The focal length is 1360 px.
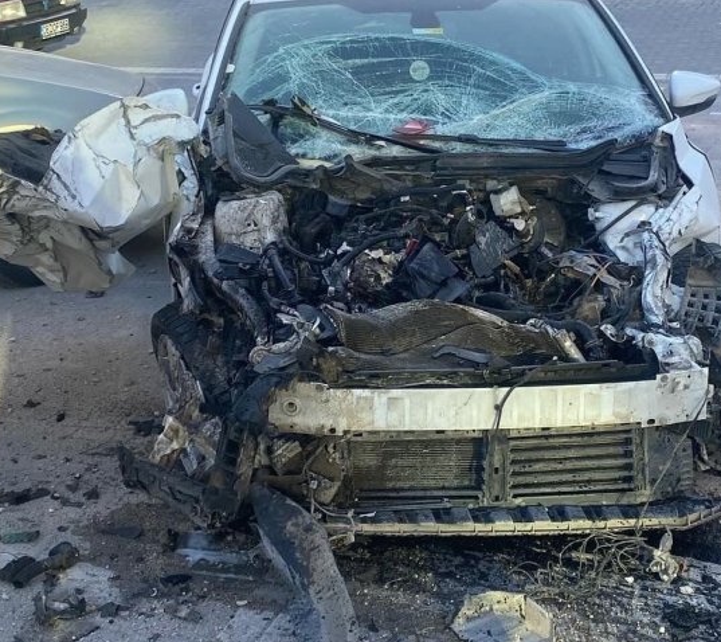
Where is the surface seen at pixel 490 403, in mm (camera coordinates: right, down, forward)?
(408, 259, 4243)

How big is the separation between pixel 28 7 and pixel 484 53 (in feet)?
31.9

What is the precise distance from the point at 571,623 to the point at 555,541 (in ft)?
1.63

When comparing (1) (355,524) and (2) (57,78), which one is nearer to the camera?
(1) (355,524)

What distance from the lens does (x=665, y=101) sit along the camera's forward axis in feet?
19.4

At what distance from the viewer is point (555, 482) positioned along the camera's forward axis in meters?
4.38

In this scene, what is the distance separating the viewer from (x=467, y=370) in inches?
168

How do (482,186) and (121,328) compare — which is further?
(121,328)

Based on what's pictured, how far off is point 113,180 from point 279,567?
7.71ft

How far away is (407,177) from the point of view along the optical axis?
5139 mm

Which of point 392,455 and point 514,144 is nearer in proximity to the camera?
point 392,455

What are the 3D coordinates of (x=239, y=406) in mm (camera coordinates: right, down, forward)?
(-375, 265, 4228)

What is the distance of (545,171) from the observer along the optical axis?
5.09 m

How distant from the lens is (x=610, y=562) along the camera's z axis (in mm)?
4557

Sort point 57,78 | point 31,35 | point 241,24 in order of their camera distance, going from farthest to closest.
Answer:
point 31,35 → point 57,78 → point 241,24

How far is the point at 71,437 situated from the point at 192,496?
4.32ft

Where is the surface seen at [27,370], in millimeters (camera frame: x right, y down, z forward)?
(-1592, 237, 6562)

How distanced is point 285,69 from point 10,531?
2321 millimetres

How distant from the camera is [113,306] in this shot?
24.2 ft

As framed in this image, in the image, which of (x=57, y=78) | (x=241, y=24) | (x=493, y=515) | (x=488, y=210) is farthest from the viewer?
(x=57, y=78)

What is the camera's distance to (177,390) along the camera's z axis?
474 centimetres

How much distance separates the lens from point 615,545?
459cm

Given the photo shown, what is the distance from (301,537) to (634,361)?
1.20m
